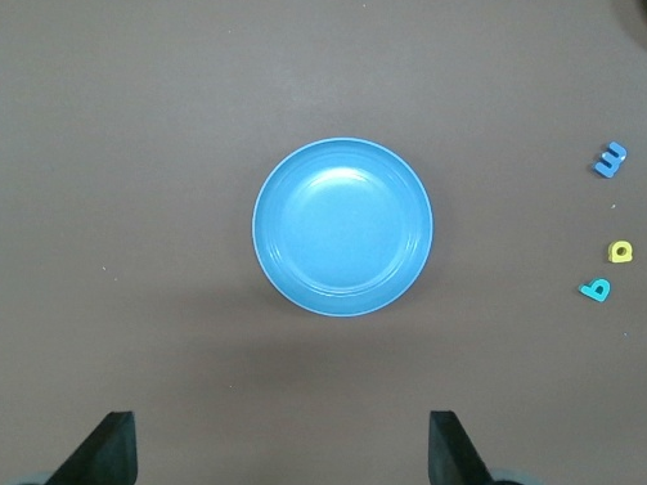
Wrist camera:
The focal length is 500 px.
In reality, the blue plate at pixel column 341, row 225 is 19.6 cm wide.
